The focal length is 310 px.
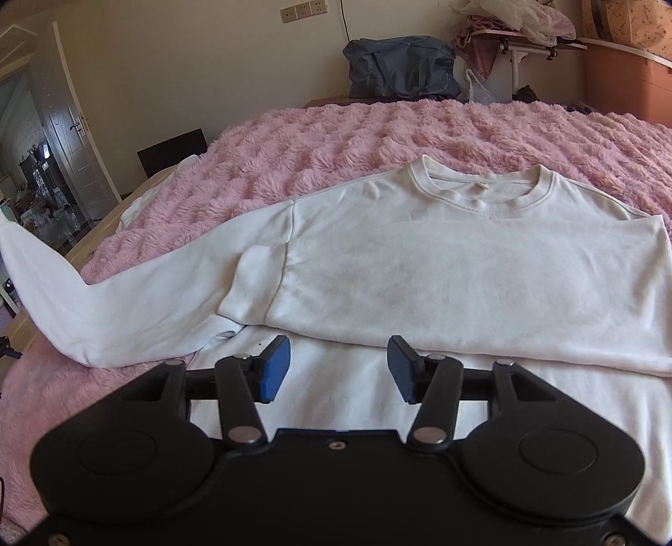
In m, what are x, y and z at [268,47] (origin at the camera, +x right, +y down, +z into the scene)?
(-0.388, -1.254, 1.399)

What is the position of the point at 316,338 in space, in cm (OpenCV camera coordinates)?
(-1.6, 5.4, 24.4)

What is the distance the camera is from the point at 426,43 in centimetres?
107.5

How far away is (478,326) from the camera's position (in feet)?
0.704

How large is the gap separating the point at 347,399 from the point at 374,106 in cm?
75.7

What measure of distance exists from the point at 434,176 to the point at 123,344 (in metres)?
0.431

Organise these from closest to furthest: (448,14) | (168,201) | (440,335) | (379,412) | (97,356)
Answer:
(379,412), (440,335), (97,356), (168,201), (448,14)

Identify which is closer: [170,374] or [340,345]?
[170,374]

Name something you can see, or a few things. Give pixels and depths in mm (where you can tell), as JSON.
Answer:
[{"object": "pink fluffy blanket", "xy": [336, 139]}, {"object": "door", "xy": [71, 125]}, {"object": "blue bag", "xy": [399, 69], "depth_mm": 1179}, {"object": "white sweatshirt", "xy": [441, 261], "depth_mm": 269}]

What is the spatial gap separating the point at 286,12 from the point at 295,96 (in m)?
0.519

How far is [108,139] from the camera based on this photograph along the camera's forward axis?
1965mm

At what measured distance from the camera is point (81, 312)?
1.053 ft

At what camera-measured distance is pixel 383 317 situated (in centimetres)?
24.2

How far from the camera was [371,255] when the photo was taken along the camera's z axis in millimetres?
296

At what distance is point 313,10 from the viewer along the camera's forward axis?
3.996 feet

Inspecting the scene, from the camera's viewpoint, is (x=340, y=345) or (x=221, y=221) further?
(x=221, y=221)

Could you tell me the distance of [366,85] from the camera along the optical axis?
1.260 metres

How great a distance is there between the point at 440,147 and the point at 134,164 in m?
2.534
